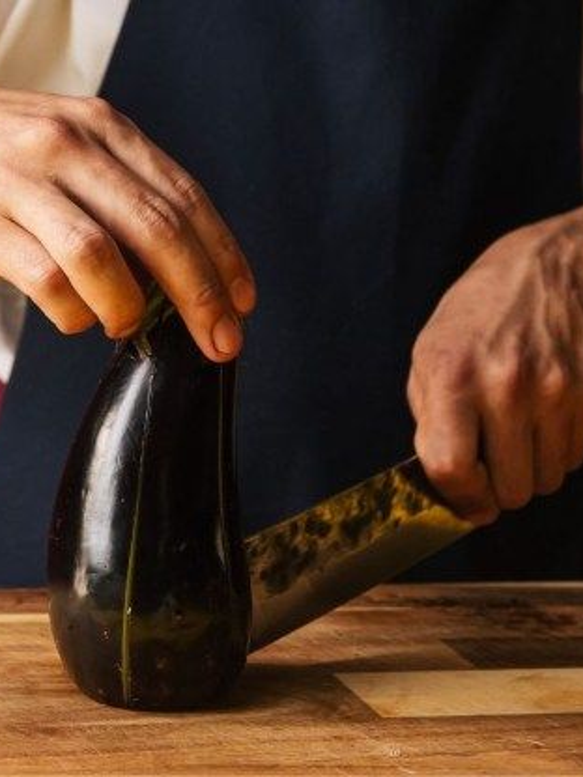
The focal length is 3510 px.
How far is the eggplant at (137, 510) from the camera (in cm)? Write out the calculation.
Endpoints: (169, 309), (169, 711)
True size ≈ 16.8 cm
Apparent size = 711 - 309 = 402 px
Distance from the camera = focal length * true size / apparent size = 3510 * 16.8 / 402 = 146.7 cm
